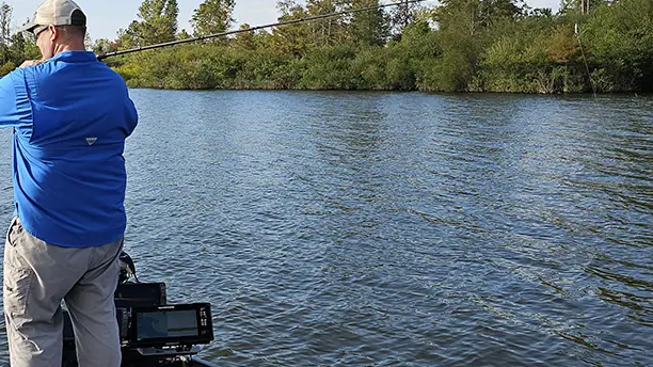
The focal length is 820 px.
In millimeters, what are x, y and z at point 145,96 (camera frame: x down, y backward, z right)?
(-7602, -71181, -15842)

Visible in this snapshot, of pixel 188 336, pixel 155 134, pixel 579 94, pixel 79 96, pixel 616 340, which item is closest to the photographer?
pixel 79 96

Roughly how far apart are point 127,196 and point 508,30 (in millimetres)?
50585

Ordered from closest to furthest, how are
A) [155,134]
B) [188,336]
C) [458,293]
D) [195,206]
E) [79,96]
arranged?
[79,96] < [188,336] < [458,293] < [195,206] < [155,134]

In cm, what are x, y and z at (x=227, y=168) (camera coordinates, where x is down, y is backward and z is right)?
(-43, -2307, -279)

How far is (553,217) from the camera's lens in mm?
15478

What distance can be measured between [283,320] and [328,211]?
6615 millimetres

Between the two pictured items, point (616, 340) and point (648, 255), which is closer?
point (616, 340)

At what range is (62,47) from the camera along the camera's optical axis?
4.30 metres

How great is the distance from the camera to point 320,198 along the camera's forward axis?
17.8 metres

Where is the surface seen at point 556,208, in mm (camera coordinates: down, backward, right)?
(487, -16273, 4420)

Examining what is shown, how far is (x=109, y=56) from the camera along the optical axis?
19.1 ft

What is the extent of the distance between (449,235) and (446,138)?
617 inches

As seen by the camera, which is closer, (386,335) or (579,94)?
(386,335)

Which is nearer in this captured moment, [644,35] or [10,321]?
[10,321]

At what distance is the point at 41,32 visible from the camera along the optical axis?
14.3 feet

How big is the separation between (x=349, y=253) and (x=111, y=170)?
8.79 metres

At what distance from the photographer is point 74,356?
493 cm

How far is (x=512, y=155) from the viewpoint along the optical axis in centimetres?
2415

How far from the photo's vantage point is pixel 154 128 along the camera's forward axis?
37739mm

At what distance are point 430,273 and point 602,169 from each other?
35.9 ft

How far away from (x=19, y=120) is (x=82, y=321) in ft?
3.75

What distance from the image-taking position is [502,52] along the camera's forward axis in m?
60.6
